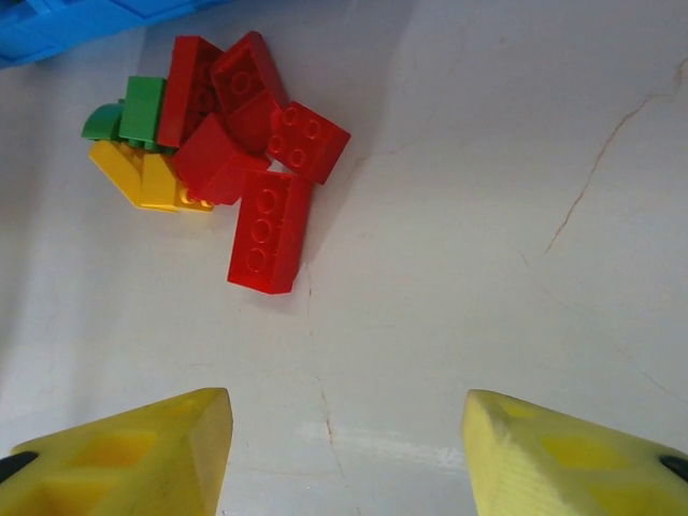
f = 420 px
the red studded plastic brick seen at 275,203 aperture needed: 3.6 cm
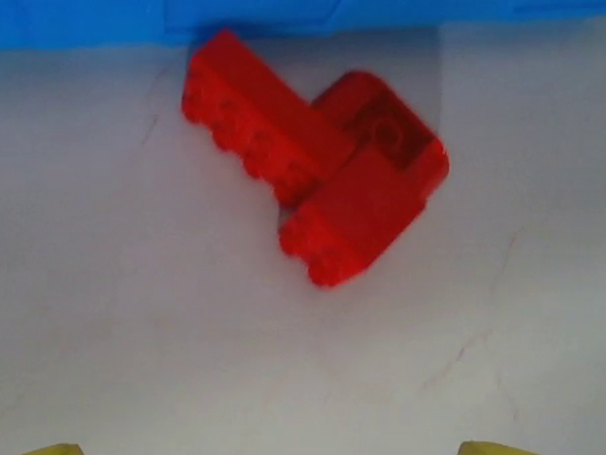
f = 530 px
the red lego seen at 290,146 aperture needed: 3.2 cm
